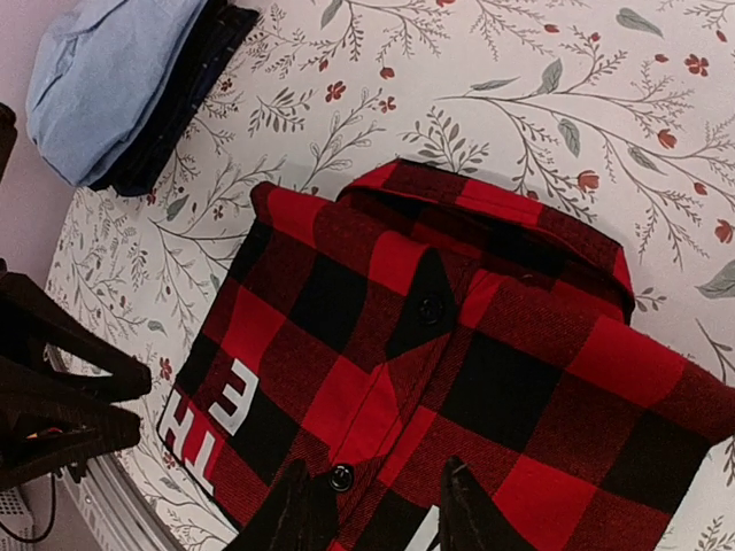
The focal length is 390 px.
**Question:** What depth would a depth sensor at the camera report for the flannel at (482, 366)?
A) 0.07 meters
B) 0.15 meters
**Answer:** B

**Question:** does the dark navy garment at (191, 92) sit further than 0.6 meters away from the lens
A) Yes
B) No
**Answer:** B

**Question:** Measure the straight-line distance from the light blue shirt at (109, 80) to the surface at (385, 41).
A) 0.12 meters
B) 0.25 meters
**Answer:** B

**Question:** If you measured straight from the dark navy garment at (191, 92) to the flannel at (482, 366) with a ruler, what would you get?
A) 0.33 meters
B) 0.11 meters
C) 0.06 meters
D) 0.19 meters
**Answer:** A

**Question:** Is the light blue shirt at (109, 80) at less than 0.5 meters from the camera?
A) Yes
B) No
**Answer:** A

**Question:** camera to the surface at (95, 499) longer than camera to the surface at (268, 289)?
A) No
B) Yes
**Answer:** B

**Question:** Which would the camera see as farther away: the surface at (385, 41) or the surface at (543, 62)?
A) the surface at (385, 41)
B) the surface at (543, 62)
**Answer:** A

**Question:** Camera-to-surface at (497, 154) range?
A) 0.19 meters
B) 0.10 meters
**Answer:** A

